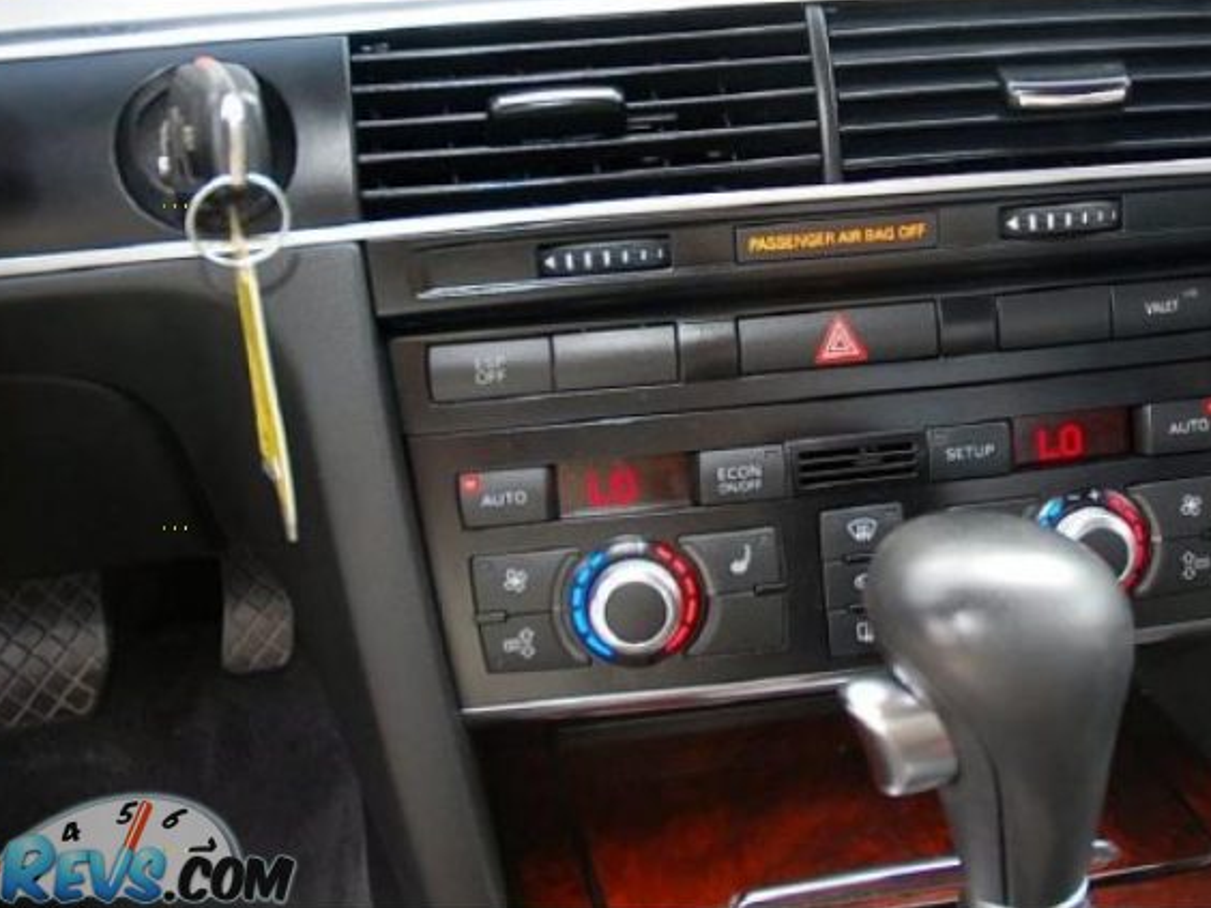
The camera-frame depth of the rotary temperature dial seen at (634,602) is 68.3 centimetres.
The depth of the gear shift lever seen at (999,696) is 60.0 centimetres.
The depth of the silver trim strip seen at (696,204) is 67.9 centimetres.
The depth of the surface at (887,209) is 69.2 centimetres.
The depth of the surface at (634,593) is 68.3 centimetres.
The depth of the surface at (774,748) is 77.2 centimetres.
